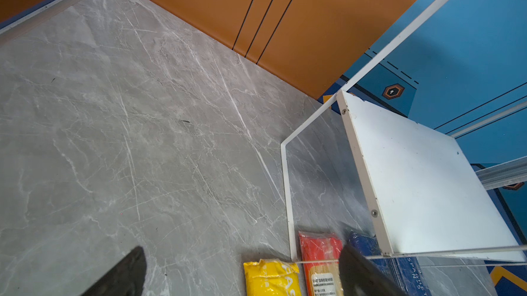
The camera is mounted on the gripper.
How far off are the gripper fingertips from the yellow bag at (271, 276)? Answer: Around 210 millimetres to the yellow bag at (271, 276).
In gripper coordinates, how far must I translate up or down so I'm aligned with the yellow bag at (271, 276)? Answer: Move 181 millimetres down.
